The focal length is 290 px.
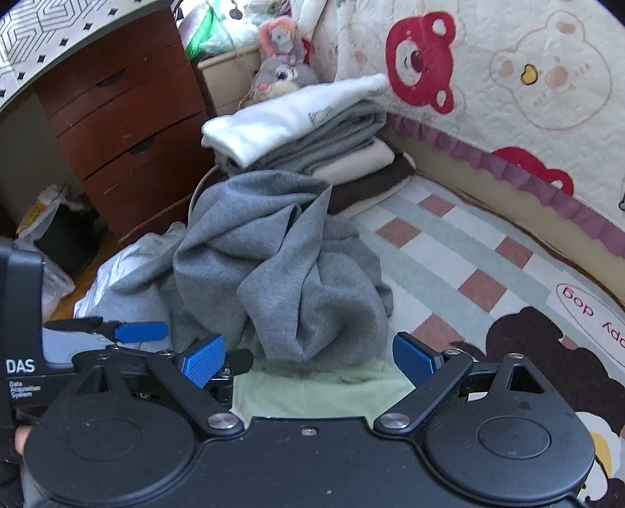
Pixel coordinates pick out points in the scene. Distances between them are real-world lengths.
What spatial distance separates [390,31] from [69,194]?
1039 millimetres

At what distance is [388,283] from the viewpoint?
18.72 inches

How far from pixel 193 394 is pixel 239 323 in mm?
339

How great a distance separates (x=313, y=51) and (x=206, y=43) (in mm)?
329

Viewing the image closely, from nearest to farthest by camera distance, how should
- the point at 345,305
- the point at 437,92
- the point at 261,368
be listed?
the point at 345,305
the point at 261,368
the point at 437,92

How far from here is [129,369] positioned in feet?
0.254

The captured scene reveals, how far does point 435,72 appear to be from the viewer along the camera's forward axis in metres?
0.465

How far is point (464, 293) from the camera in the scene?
0.432 m

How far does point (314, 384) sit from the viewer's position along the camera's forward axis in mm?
365

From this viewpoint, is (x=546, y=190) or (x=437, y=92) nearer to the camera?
(x=546, y=190)

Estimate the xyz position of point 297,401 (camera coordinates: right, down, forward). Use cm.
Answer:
(-0.6, 17.2, 35.3)

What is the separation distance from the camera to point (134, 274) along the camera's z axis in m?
0.539

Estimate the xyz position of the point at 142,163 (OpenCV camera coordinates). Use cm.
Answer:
(-40.9, -27.4, 63.1)

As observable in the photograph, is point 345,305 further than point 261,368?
No

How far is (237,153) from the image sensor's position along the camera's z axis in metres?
0.424

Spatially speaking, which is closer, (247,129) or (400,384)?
(400,384)

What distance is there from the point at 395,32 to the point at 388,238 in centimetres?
49.2

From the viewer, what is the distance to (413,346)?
0.110m

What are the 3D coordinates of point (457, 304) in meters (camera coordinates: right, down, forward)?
(0.250, 0.056, 0.420)

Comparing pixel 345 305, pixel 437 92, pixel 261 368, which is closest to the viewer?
pixel 345 305

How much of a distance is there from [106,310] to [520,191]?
2.962 feet

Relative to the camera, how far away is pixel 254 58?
74.0cm

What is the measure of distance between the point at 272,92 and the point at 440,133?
46.9cm
